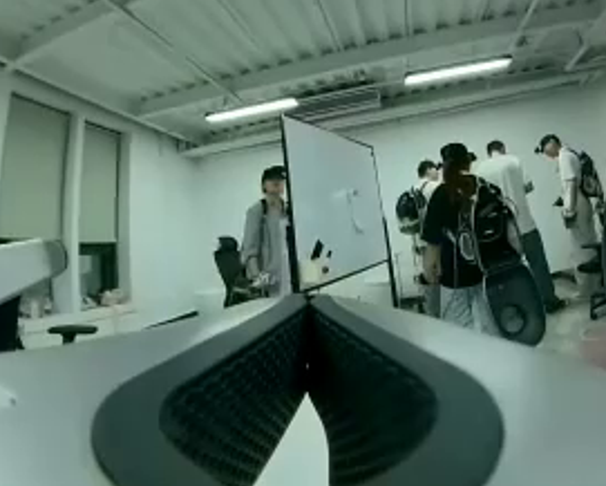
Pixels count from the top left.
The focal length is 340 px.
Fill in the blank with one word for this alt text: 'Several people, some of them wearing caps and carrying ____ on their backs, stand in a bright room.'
Backpacks

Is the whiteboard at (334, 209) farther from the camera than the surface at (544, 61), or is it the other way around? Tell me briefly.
It would be the surface at (544, 61).

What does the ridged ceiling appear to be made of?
Corrugated metal

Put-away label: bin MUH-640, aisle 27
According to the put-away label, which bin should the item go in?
MUH-640

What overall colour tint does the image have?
The whole image has a pale greenish tint.

